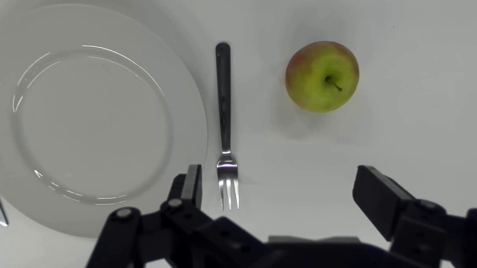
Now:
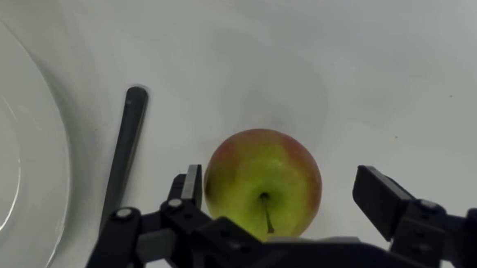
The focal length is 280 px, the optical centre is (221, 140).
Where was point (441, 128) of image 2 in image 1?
[422, 11]
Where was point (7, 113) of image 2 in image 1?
[147, 84]
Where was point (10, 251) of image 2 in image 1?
[174, 169]
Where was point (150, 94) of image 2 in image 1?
[231, 45]
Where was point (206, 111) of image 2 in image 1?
[269, 45]
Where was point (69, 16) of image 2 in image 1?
[165, 9]
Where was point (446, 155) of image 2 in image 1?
[428, 28]
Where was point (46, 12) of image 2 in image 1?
[150, 11]
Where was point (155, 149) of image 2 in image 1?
[242, 80]
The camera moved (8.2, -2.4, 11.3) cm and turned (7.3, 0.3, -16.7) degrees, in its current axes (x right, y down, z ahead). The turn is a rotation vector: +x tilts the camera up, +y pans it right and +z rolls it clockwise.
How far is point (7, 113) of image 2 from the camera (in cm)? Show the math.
Match in image 1: (147, 84)
Lens distortion: small
With the camera's turn undone = (147, 84) rotated by (-7.3, -0.3, 16.7) degrees = (161, 101)
Shift in x = 161 - 7 = 154 px
Pixels from centre = 161 - 221 = -60 px
Depth = (focal length × move right - pixels from centre × move ahead) / shift = (280 × 8.2 - (-60) × 11.3) / 154 = (2296 - (-678)) / 154 = 2974 / 154 = 19.3 cm
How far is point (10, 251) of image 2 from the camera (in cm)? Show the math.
Match in image 1: (174, 169)
Lens distortion: small
With the camera's turn undone = (174, 169) rotated by (-7.3, -0.3, 16.7) degrees = (160, 190)
Shift in x = 160 - 10 = 150 px
Pixels from centre = 160 - 221 = -61 px
Depth = (focal length × move right - pixels from centre × move ahead) / shift = (280 × 8.2 - (-61) × 11.3) / 150 = (2296 - (-689.3)) / 150 = 2985.3 / 150 = 19.9 cm
